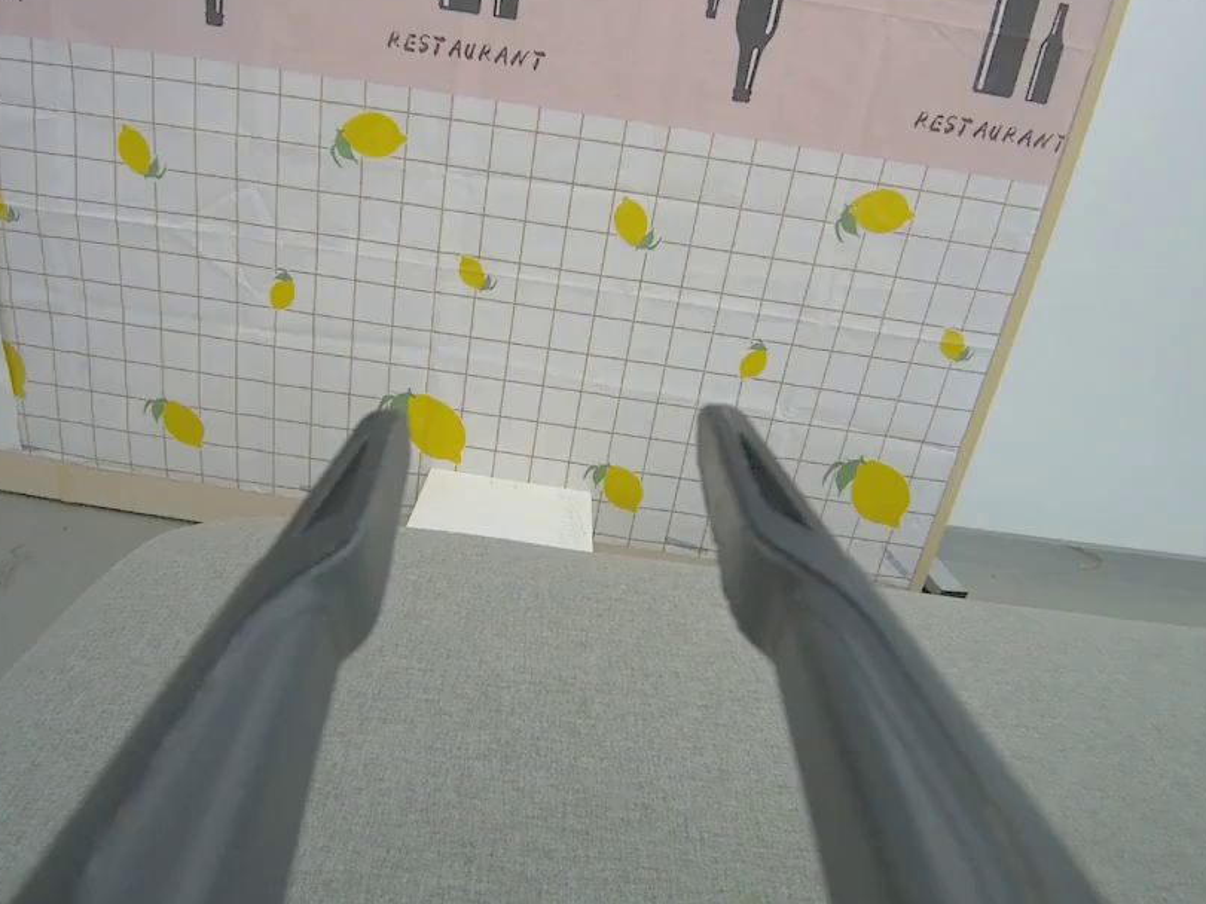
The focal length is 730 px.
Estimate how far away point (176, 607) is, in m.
0.388
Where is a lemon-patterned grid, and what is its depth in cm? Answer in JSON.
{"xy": [574, 344], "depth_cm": 92.8}
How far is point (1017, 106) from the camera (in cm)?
80.8
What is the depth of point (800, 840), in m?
0.276
